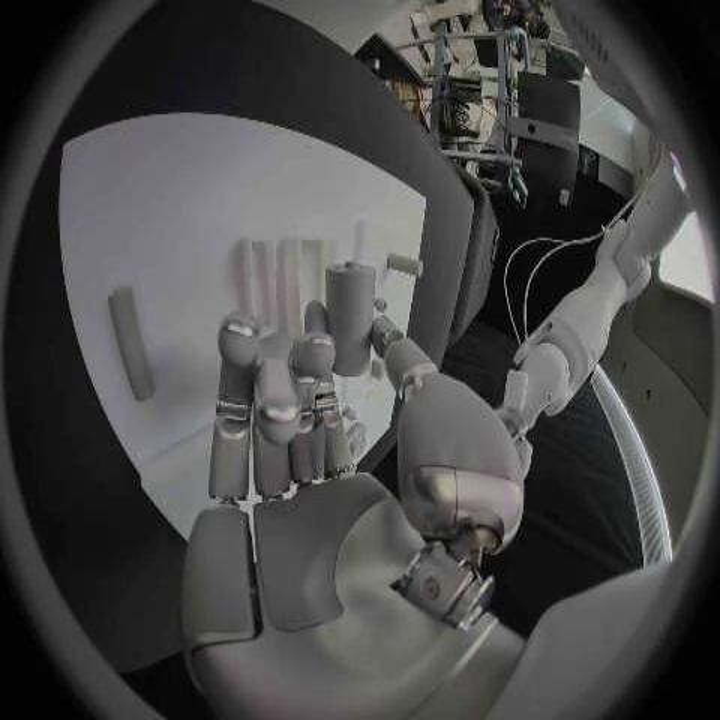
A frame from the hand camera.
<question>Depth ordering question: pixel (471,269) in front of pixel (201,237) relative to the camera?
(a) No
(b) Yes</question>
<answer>a</answer>
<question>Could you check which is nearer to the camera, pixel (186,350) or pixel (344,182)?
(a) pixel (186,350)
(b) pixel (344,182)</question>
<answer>a</answer>
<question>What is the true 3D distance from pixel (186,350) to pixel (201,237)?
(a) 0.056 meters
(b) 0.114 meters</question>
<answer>a</answer>
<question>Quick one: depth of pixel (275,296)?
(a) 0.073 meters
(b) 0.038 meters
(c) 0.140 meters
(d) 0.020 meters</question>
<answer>c</answer>
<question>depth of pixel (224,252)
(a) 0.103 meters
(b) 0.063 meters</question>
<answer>a</answer>
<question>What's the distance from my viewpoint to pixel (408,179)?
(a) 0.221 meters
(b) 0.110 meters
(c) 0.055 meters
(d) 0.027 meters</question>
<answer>a</answer>
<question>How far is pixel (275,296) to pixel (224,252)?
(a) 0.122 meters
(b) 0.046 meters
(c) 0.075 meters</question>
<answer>b</answer>
